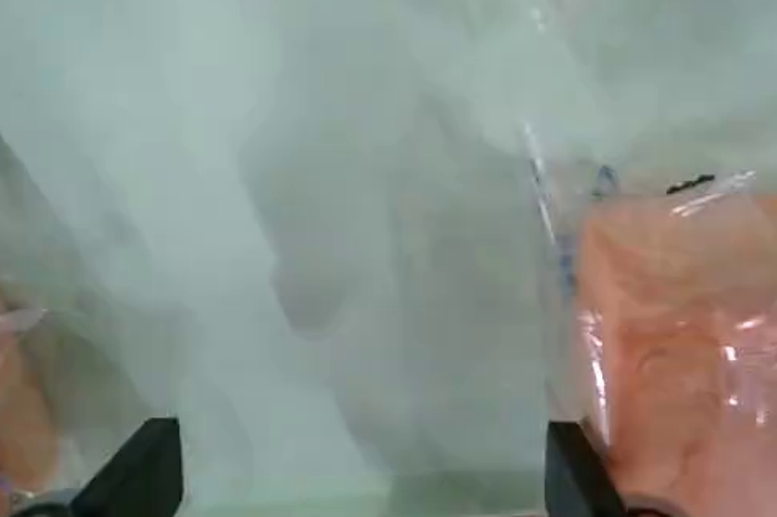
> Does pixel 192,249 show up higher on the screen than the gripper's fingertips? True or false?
True.
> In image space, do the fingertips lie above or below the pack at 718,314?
Below.
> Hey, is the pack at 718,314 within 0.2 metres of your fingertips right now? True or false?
True.
